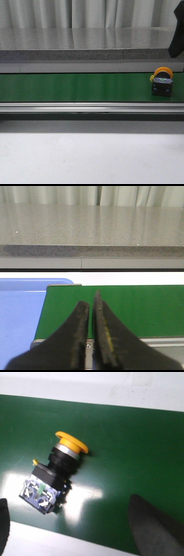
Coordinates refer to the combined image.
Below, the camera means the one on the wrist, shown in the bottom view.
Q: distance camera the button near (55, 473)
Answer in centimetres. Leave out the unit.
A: 17.8
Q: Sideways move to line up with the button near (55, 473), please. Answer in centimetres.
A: left 1.5
